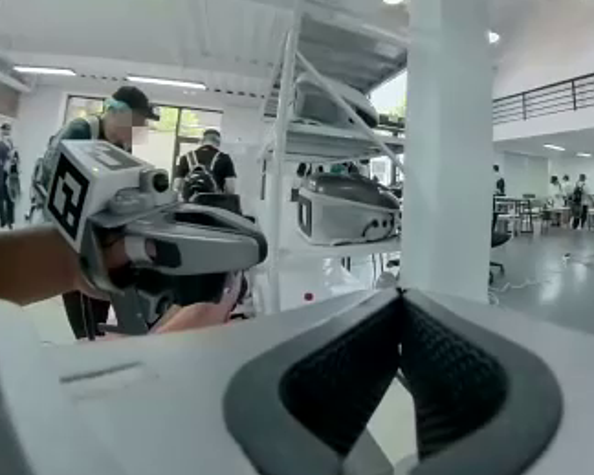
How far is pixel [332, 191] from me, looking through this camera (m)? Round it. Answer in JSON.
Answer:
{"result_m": 1.07}
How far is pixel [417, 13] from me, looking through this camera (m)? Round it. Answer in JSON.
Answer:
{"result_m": 0.76}
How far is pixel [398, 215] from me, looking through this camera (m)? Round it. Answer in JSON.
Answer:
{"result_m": 1.14}
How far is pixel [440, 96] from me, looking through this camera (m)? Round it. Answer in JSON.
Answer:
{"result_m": 0.70}
